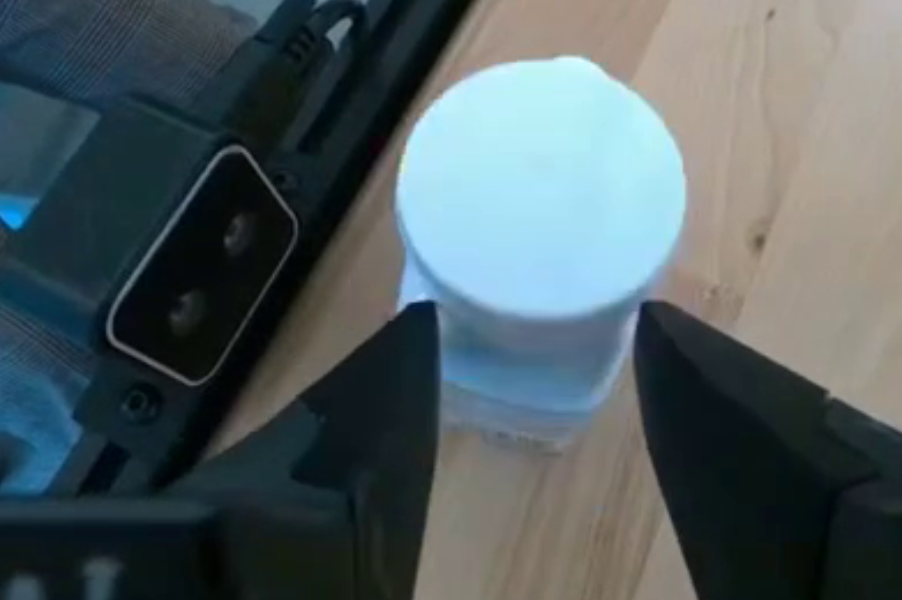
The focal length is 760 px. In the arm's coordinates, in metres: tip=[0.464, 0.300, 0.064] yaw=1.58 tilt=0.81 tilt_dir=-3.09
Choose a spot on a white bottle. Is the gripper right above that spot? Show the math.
White bottle: pixel (540, 243)
Spot straight below the gripper: (549, 347)
Gap right in the image ≈ -0.001 m
Gap up in the image ≈ 0.010 m
Image right, in the arm's axes = (cos(yaw), sin(yaw)) = (cos(1.58), sin(1.58)) = (-0.009, 1.000)
Image up, in the arm's axes = (-sin(yaw), cos(yaw)) = (-1.000, -0.009)
Move = gap right · image right + gap up · image up = -0.001 · (-0.009, 1.000) + 0.010 · (-1.000, -0.009) = (-0.010, -0.001) m
Target = tip + move = (0.464, 0.300) + (-0.010, -0.001) = (0.454, 0.299) m
Length of the move = √((-0.010)² + (-0.001)²) = 0.010 m
Lined up (within 0.02 m)? 0.010 < 0.02, so yes
